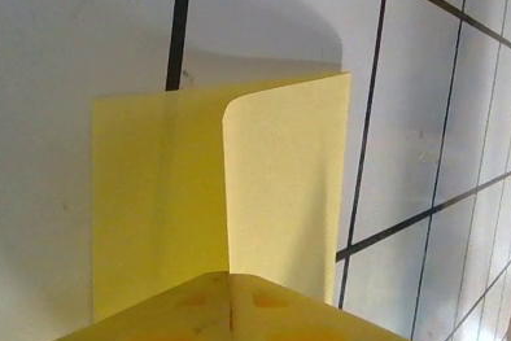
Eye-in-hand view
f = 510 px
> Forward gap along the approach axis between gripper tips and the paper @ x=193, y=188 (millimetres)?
19 millimetres
